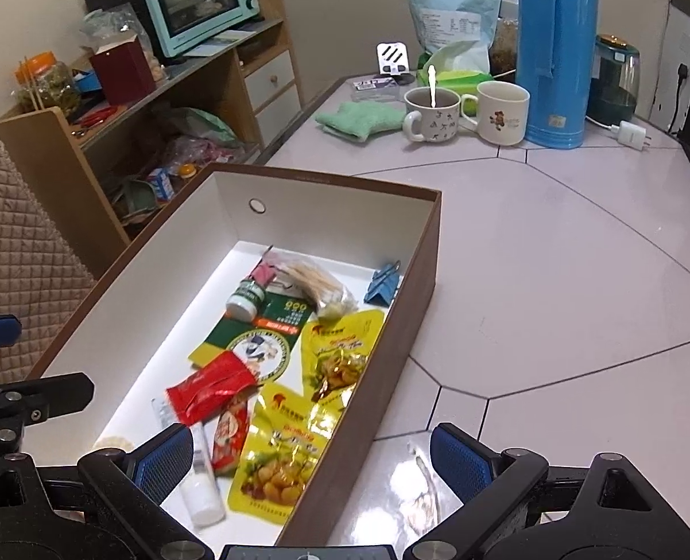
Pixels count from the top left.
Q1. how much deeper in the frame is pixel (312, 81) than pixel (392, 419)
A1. 1.069m

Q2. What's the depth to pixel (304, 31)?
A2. 1.269m

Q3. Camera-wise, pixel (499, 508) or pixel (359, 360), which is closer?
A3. pixel (499, 508)

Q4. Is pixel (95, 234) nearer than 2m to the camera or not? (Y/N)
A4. Y

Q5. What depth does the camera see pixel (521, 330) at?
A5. 0.389m

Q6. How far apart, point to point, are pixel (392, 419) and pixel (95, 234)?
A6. 0.863m

